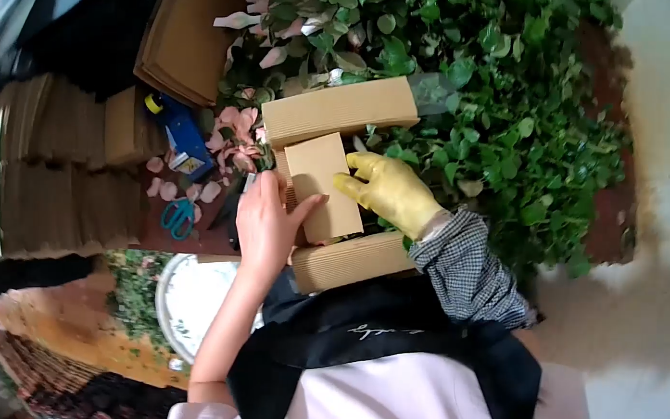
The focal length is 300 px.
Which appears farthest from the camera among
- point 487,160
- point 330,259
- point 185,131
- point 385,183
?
point 185,131

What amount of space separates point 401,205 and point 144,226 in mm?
559

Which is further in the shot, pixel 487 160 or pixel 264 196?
pixel 487 160

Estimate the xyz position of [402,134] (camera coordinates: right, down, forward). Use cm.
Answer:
(9.9, -11.2, 42.0)

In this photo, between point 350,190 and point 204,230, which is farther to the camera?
point 204,230

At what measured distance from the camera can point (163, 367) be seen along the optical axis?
1.380 metres

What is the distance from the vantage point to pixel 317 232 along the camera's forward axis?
1.338 ft

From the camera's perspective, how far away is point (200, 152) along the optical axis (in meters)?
0.549

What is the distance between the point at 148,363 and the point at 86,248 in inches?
58.77

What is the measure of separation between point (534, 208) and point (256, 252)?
1.571ft

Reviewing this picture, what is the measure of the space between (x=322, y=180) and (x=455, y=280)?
21.8 centimetres

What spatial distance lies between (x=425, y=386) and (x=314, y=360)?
110mm

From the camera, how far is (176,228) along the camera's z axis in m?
0.565

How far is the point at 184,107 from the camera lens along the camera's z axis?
0.542 meters

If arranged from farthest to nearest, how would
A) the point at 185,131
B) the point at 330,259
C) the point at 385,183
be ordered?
the point at 185,131
the point at 330,259
the point at 385,183

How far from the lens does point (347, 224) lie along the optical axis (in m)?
0.400

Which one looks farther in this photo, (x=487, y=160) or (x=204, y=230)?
(x=204, y=230)

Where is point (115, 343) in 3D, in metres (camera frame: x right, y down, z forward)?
(-1.433, 0.837, 1.385)

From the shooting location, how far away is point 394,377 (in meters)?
0.221

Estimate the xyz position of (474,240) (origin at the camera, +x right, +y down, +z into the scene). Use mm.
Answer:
(162, 34, 316)

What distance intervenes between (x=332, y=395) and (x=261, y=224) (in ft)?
0.704

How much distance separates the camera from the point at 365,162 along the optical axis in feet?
1.193

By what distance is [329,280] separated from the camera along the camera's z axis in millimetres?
399
